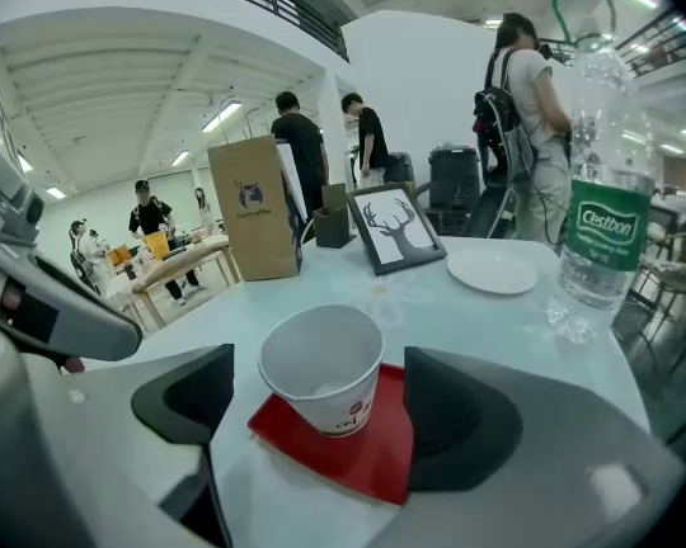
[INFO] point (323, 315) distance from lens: 13.7 centimetres.
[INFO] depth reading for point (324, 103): 193.4 centimetres.
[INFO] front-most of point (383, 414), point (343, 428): Point (343, 428).
